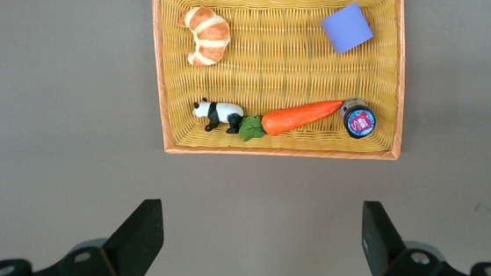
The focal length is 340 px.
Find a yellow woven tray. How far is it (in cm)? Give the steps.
Position in the image: (279, 62)
Edge pixels: (157, 68), (403, 70)
Size in pixels = √((403 − 157)² + (70 − 68)²) = 246 px
Real size ≈ 39.6 cm
Distance from the camera = focal length × real size / size in pixels = 340 × 39.6 / 246 = 54.7 cm
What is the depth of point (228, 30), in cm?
57.2
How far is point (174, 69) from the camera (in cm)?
58.6
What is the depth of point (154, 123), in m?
0.63
